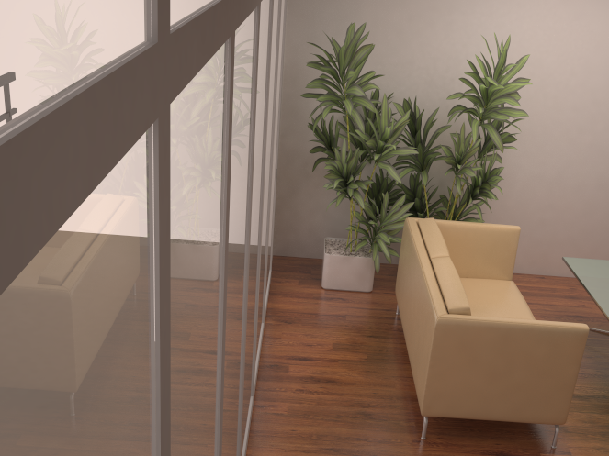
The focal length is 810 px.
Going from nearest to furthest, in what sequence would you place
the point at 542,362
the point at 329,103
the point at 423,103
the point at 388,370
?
the point at 542,362 < the point at 388,370 < the point at 329,103 < the point at 423,103

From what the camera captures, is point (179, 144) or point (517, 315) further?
point (517, 315)

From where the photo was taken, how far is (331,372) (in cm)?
536

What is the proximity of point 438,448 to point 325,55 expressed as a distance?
11.5 ft

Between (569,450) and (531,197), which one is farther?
(531,197)

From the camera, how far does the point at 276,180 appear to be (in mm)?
6455

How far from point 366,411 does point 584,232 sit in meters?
3.32

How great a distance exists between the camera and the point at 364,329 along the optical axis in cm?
602

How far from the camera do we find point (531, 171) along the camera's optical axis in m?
7.06

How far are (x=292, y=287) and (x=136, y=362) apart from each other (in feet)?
18.3

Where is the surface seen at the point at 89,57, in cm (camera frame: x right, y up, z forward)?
(-20, 16, 80)

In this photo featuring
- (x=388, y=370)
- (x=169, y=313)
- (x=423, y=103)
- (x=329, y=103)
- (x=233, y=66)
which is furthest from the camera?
(x=423, y=103)

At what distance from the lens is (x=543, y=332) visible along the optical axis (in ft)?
14.5

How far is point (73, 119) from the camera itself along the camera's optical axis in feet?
2.38

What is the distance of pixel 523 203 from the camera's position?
7158 millimetres

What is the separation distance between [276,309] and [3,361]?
5.69m

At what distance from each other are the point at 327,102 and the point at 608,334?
2767mm

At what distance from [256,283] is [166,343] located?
10.3 ft

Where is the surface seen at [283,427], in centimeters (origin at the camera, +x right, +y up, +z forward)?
(-13, -117, 469)

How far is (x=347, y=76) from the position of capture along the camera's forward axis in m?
6.08

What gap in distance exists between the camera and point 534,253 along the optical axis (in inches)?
288

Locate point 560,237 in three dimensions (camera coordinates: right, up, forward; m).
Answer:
(2.29, -0.08, 7.25)
